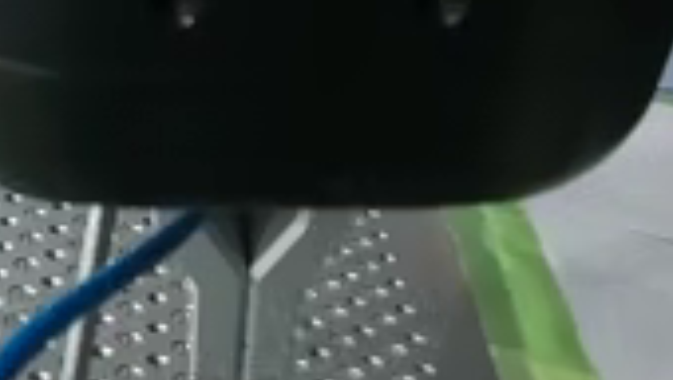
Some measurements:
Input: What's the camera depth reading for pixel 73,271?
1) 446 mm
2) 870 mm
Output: 1
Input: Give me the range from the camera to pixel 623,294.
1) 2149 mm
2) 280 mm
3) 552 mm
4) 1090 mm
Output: 3
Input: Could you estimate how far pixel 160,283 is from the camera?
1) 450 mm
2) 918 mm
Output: 1
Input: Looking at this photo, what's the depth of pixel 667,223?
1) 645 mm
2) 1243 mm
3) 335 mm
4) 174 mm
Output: 1
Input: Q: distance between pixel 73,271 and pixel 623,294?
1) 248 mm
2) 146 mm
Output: 1
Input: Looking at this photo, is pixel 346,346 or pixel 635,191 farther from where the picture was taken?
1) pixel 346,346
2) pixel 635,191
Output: 2
